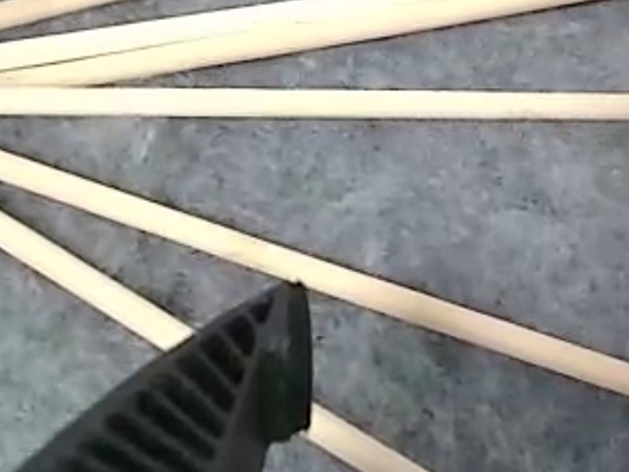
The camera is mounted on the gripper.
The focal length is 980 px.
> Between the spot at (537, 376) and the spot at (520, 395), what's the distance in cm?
About 0.5 cm.
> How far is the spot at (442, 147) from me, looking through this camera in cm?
About 18.5 cm.
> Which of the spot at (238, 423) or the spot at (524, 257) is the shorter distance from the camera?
The spot at (238, 423).
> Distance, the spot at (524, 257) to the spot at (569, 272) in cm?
About 0.8 cm.
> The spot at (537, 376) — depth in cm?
About 16.9 cm.
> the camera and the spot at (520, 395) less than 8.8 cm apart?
Nope.
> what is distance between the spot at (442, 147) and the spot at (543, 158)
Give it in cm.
About 1.9 cm.
